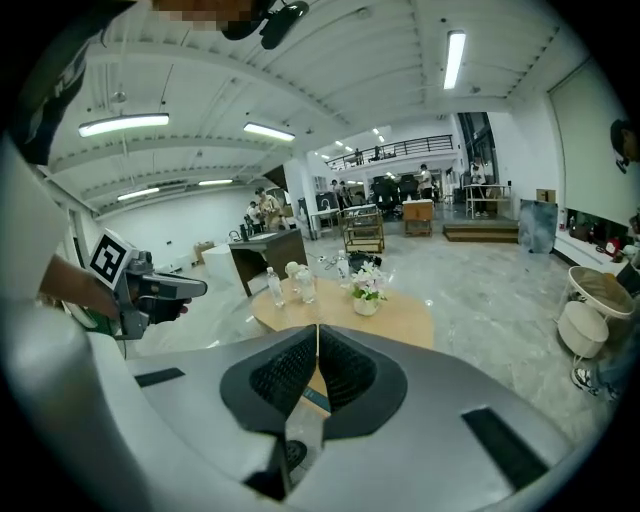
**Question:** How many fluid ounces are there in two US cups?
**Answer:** 16 fluid ounces

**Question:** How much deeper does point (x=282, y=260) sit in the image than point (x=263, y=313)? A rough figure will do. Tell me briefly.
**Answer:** With point (x=263, y=313) set to zero depth, point (x=282, y=260) sits at 0.6 meters.

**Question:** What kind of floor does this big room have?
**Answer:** Shiny, pale marble-look flooring

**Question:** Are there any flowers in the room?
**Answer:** Yes, there are some flowers in a white pot.

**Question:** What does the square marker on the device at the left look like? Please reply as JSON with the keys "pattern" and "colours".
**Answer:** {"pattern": "blocky square code", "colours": ["black", "white"]}

